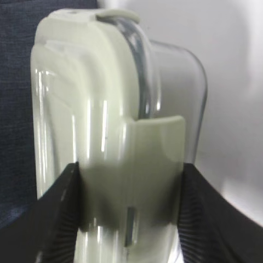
How far does the lunch box at (x=93, y=109) lie from the point of view of this shot?
A. 45 mm
B. 95 mm
Answer: B.
Does the point at (x=159, y=171) fall at a range of less than 50 mm from the camera?
A. Yes
B. No
Answer: B.
How far is the point at (x=202, y=213) from me, looking through this camera?
A. 79 mm
B. 10 mm
C. 20 mm
D. 40 mm
Answer: A.
Estimate depth: the point at (x=81, y=223).
A. 48 mm
B. 98 mm
Answer: B.
depth from camera for the point at (x=242, y=91)
A. 249 mm
B. 120 mm
Answer: B.
please estimate depth for the point at (x=147, y=224)
A. 101 mm
B. 164 mm
C. 435 mm
D. 267 mm
Answer: A.
If I drew a straight line from the lunch box at (x=93, y=109) to the point at (x=107, y=177), how long would it be?
A. 14 mm
B. 24 mm
Answer: B.
